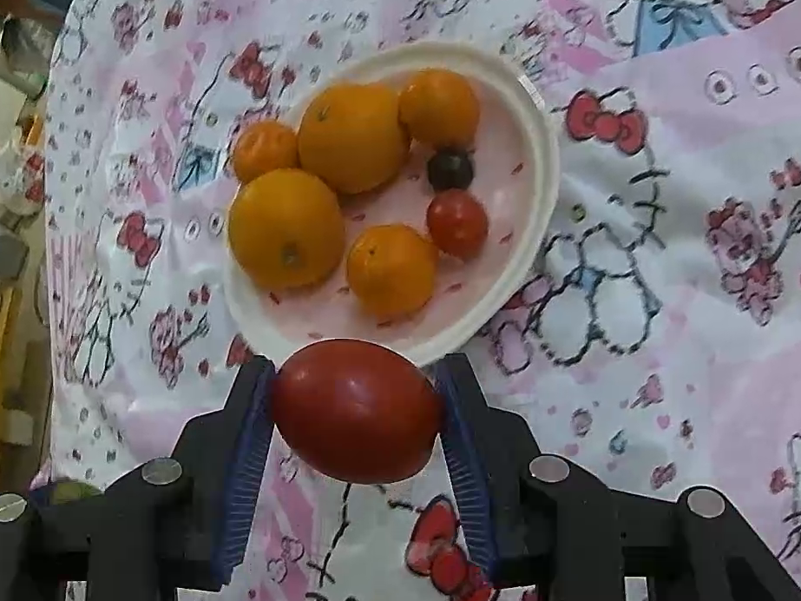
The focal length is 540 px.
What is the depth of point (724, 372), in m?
0.167
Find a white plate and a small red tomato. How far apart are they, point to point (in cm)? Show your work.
White plate: at (536, 143), depth ≈ 23.5 cm
Small red tomato: at (456, 223), depth ≈ 24.0 cm
Difference across the image ≈ 5.3 cm
Depth difference = 24.0 - 23.5 = 0.5 cm
Total distance = sqrt(difference across the image^2 + depth difference^2) = sqrt(5.3^2 + 0.5^2) = 5.3 cm
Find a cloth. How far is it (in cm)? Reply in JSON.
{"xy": [767, 91], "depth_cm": 18.0}
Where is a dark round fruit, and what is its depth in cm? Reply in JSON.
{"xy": [451, 169], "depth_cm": 26.7}
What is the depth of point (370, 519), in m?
0.225
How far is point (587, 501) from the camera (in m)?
0.066
